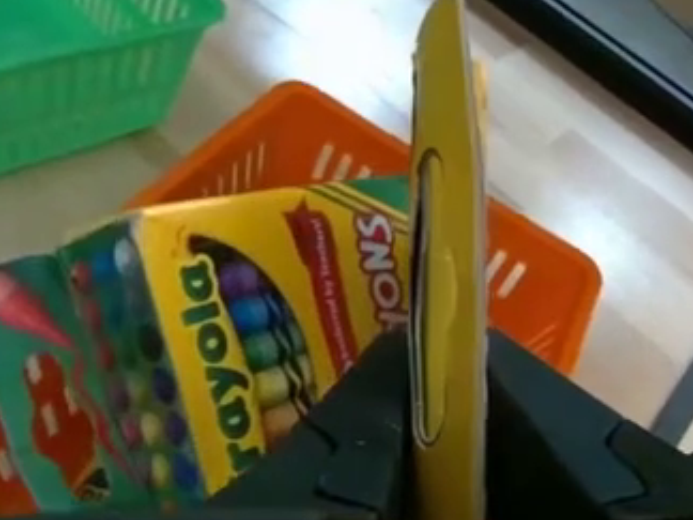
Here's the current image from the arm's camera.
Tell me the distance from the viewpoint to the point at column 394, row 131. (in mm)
303 mm
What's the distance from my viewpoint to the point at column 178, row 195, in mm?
187 mm
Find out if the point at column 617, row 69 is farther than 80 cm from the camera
no
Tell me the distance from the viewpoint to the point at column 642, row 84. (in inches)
14.5 in
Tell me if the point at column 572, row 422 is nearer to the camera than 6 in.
yes
